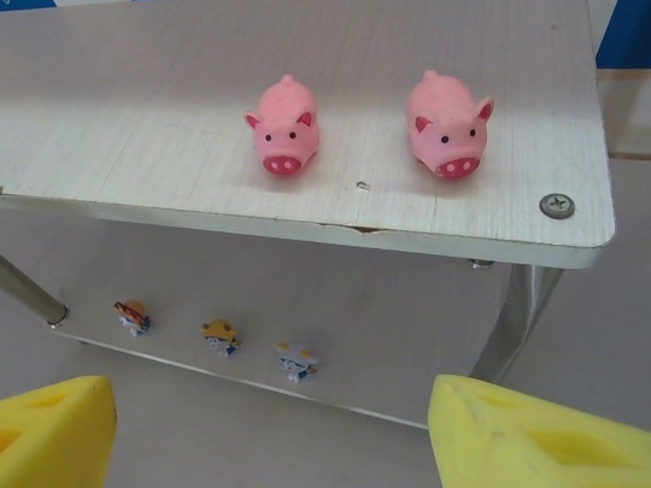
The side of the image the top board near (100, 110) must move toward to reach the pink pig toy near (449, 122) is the right.
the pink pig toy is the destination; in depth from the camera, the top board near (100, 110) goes closer
